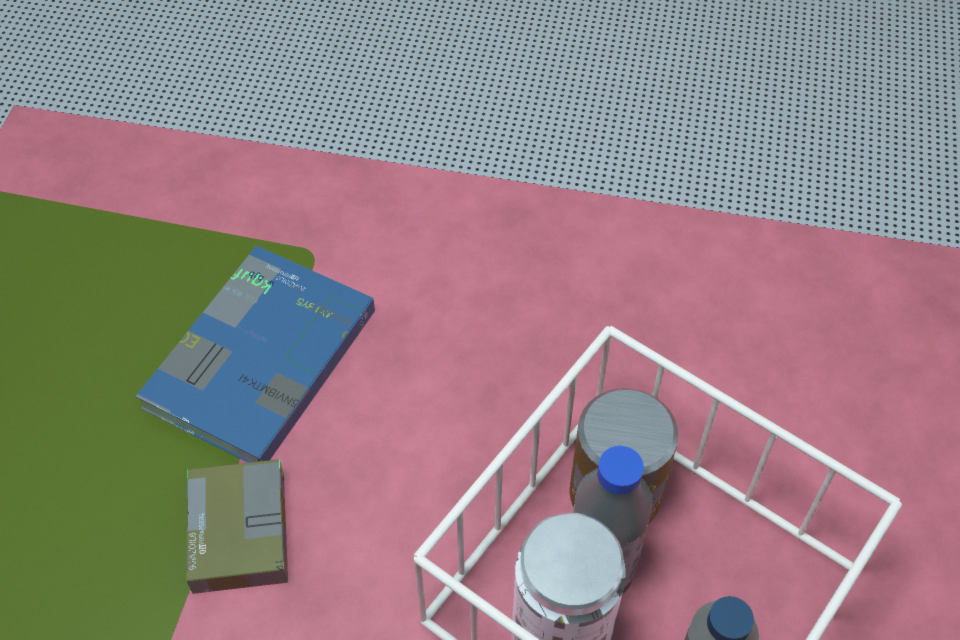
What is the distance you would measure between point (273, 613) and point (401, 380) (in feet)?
0.74

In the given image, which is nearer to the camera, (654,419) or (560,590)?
(560,590)

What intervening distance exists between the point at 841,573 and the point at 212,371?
1.758 ft

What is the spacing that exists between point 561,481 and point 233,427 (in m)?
0.27

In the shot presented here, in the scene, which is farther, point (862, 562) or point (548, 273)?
point (548, 273)

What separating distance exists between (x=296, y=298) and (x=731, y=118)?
146.1 centimetres

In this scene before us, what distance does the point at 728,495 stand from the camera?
1.00m

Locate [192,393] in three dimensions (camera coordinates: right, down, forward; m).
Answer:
(-0.240, 0.061, 1.025)

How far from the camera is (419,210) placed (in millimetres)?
1163

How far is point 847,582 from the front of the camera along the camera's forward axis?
2.697 ft

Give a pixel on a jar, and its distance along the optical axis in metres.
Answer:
(569,579), 0.796 metres

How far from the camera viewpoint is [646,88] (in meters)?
2.39

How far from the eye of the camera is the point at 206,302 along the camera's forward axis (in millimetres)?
1102

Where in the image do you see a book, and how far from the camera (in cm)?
(257,356), 104.6 cm

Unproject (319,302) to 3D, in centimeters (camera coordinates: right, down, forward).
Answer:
(-14.1, -1.5, 107.7)

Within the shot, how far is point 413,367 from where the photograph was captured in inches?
41.90

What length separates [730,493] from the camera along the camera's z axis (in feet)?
3.25

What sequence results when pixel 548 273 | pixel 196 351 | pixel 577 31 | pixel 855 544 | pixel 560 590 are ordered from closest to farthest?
pixel 560 590
pixel 855 544
pixel 196 351
pixel 548 273
pixel 577 31

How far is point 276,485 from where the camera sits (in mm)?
971
